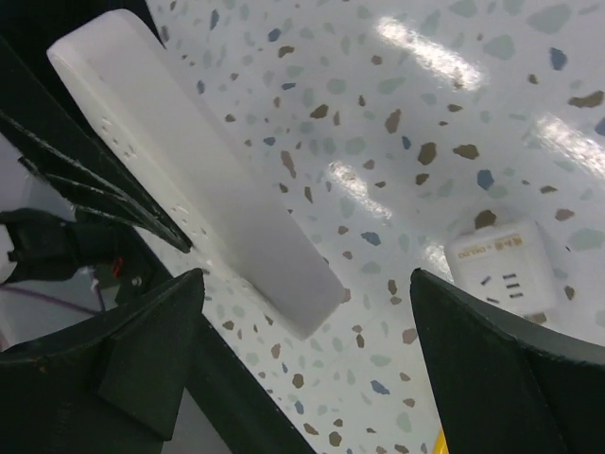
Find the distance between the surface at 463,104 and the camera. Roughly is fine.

29 cm

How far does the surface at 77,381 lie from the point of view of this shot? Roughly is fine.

7 cm

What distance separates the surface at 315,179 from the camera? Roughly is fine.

37 cm

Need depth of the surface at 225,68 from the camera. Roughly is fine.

41 cm

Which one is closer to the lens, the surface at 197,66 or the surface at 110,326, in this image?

the surface at 110,326

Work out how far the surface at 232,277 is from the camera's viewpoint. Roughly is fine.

16 cm

